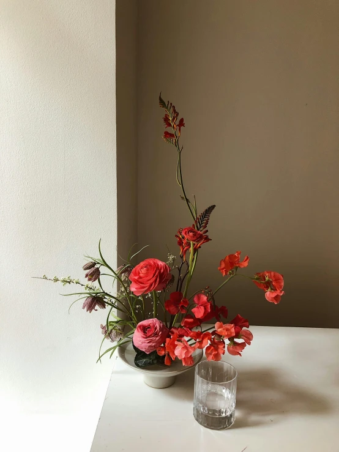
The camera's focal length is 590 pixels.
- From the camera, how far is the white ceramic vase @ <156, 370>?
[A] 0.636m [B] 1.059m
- B
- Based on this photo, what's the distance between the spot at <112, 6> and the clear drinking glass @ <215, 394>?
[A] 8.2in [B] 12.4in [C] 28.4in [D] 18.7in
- C
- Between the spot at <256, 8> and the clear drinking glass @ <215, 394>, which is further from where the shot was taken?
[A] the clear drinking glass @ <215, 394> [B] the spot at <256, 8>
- B
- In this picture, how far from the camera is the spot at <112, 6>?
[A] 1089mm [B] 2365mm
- A
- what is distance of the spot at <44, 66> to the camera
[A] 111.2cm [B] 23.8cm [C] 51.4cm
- A
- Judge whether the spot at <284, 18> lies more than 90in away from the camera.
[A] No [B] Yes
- A
